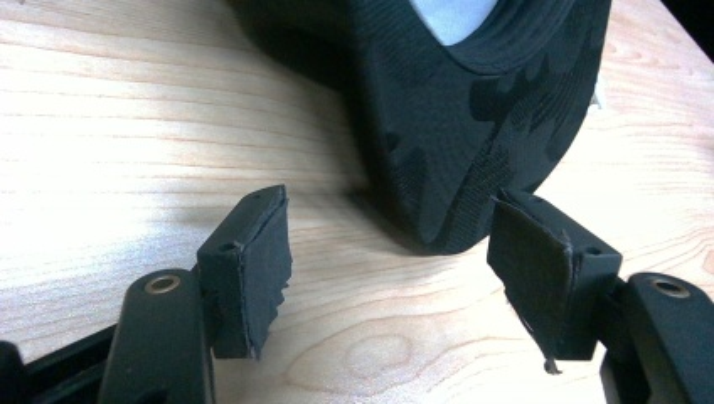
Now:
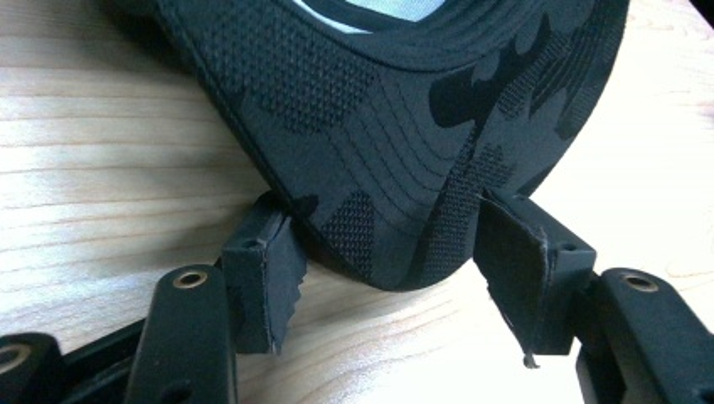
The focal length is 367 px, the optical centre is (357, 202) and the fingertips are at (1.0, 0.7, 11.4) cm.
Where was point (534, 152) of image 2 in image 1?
[529, 165]
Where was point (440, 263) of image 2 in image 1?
[459, 236]
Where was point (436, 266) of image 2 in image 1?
[457, 238]
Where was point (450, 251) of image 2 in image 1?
[467, 229]
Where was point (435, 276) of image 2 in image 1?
[455, 247]
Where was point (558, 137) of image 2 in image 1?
[546, 157]
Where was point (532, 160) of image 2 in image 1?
[527, 172]
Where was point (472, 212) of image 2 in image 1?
[484, 201]
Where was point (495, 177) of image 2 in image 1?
[502, 177]
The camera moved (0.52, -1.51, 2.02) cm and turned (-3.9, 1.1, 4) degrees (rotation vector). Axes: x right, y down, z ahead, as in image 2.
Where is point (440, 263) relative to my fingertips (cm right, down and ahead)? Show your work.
In image 1: (459, 236)
Lens distortion: small
Corrected for the turn = (459, 236) rotated by (3.9, -1.1, -4) degrees = (452, 204)
Disparity in y = 204 - 263 = -59 px
Pixels from centre = 204 - 202 = 2 px
Depth = (focal length * move down - pixels from centre * move ahead) / disparity = (367 * (-1.51) - 2 * 2.02) / (-59) = (-554.17 - 4.04) / (-59) = -558.21 / (-59) = 9.5 cm
Right of the camera = (x - centre x) * depth / focal length = (440 - 357) * 9.5 / 367 = 2.1 cm
Down from the camera = (y - centre y) * depth / focal length = (263 - 202) * 9.5 / 367 = 1.6 cm
From the fingertips = (right, down, depth) - fingertips = (2.1, 1.6, 9.5) - (1.0, 0.7, 11.4) = (1.1, 0.9, -1.9) cm
Between the fingers? yes
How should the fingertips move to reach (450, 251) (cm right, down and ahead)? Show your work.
In image 1: (467, 229)
Lens distortion: small
Corrected for the turn = (467, 229) rotated by (3.9, -1.1, -4) degrees = (460, 196)
Disparity in y = 196 - 251 = -55 px
Pixels from centre = 196 - 202 = -6 px
Depth = (focal length * move down - pixels from centre * move ahead) / disparity = (367 * (-1.51) - (-6) * 2.02) / (-55) = (-554.17 - (-12.12)) / (-55) = -542.05 / (-55) = 9.9 cm
Right of the camera = (x - centre x) * depth / focal length = (450 - 357) * 9.9 / 367 = 2.5 cm
Down from the camera = (y - centre y) * depth / focal length = (251 - 202) * 9.9 / 367 = 1.3 cm
From the fingertips = (right, down, depth) - fingertips = (2.5, 1.3, 9.9) - (1.0, 0.7, 11.4) = (1.5, 0.6, -1.5) cm
Between the fingers? yes
